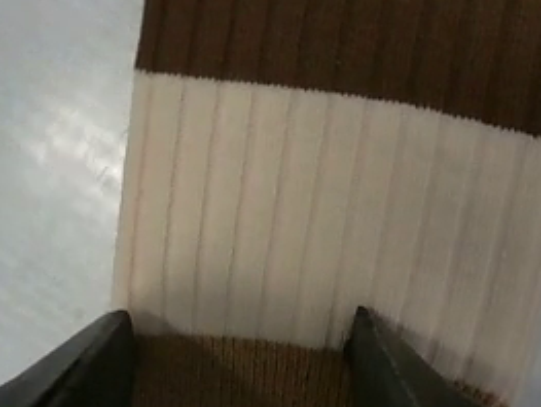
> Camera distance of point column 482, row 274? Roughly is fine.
Roughly 140 mm from the viewpoint.
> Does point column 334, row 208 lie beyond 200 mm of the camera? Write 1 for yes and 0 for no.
0
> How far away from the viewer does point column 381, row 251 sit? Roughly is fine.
It's about 141 mm away.
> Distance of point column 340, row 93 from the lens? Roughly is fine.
Approximately 137 mm.
